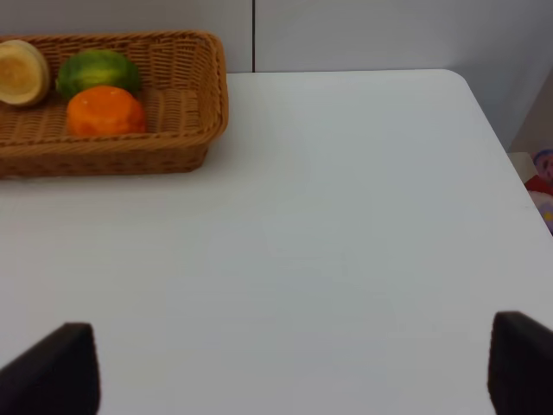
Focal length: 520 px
How far would my fingertips travel in a straight line to get to the orange located at <104, 110> (centimeters)? Answer in JSON.
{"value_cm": 44}
